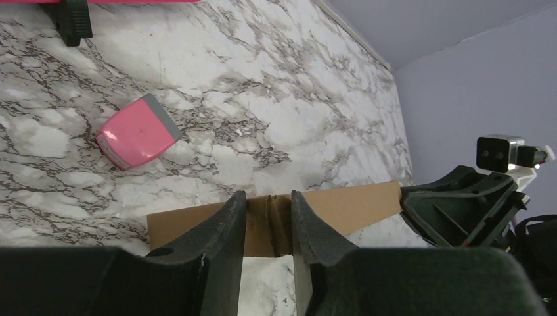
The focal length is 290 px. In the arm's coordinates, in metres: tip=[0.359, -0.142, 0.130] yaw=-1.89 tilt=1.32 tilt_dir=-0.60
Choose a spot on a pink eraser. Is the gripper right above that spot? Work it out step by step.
Pink eraser: at (140, 131)
Spot straight below the gripper: (157, 218)
Error right in the image ≈ -0.032 m
Error up in the image ≈ 0.058 m
Image right, in the arm's axes = (cos(yaw), sin(yaw)) = (cos(-1.89), sin(-1.89)) = (-0.314, -0.949)
Image up, in the arm's axes = (-sin(yaw), cos(yaw)) = (0.949, -0.314)
Move = error right × image right + error up × image up = -0.032 × (-0.314, -0.949) + 0.058 × (0.949, -0.314) = (0.065, 0.012) m
New position = tip + move = (0.359, -0.142) + (0.065, 0.012) = (0.424, -0.130) m
Distance to move = √(0.065² + 0.012²) = 0.066 m
Lined up (within 0.02 m)? 0.066 ≥ 0.02, so no
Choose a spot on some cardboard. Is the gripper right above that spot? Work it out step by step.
Cardboard: at (351, 207)
Spot straight below the gripper: (157, 218)
Error right in the image ≈ 0.074 m
Error up in the image ≈ 0.002 m
Image right, in the arm's axes = (cos(yaw), sin(yaw)) = (cos(-1.89), sin(-1.89)) = (-0.314, -0.949)
Image up, in the arm's axes = (-sin(yaw), cos(yaw)) = (0.949, -0.314)
Move = error right × image right + error up × image up = 0.074 × (-0.314, -0.949) + 0.002 × (0.949, -0.314) = (-0.021, -0.071) m
New position = tip + move = (0.359, -0.142) + (-0.021, -0.071) = (0.338, -0.213) m
Distance to move = √((-0.021)² + (-0.071)²) = 0.074 m
Lined up (within 0.02 m)? 0.074 ≥ 0.02, so no
